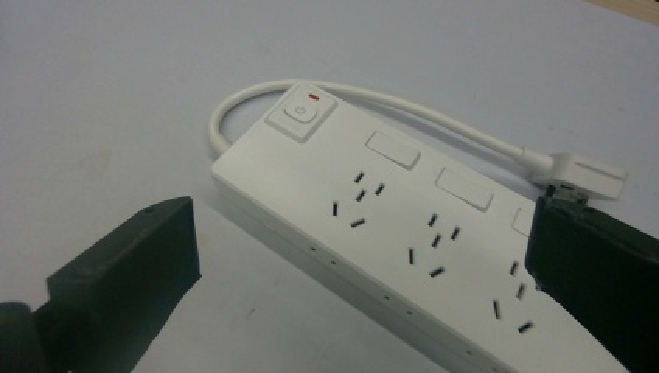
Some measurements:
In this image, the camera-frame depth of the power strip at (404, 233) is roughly 16.8 centimetres.
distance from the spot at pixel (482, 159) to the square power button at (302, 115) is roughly 12.1 centimetres
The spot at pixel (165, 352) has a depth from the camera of 16.0 centimetres.
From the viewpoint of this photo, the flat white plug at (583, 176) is 18.1 centimetres away.
